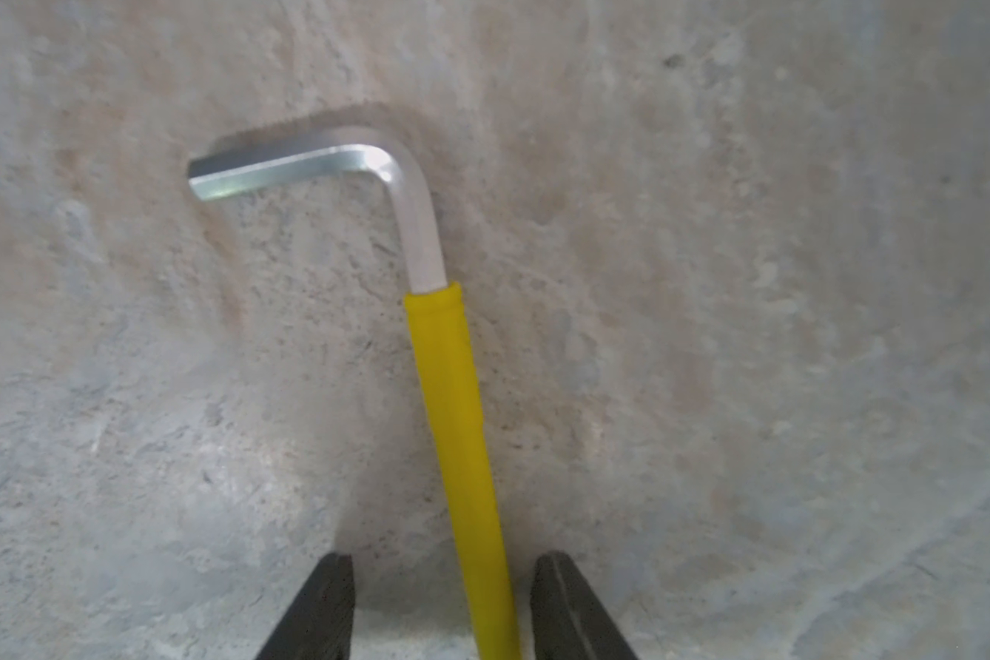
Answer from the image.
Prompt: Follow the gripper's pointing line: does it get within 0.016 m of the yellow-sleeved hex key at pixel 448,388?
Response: no

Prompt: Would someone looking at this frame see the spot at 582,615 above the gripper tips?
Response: no

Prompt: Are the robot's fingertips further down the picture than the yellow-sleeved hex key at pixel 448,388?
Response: yes

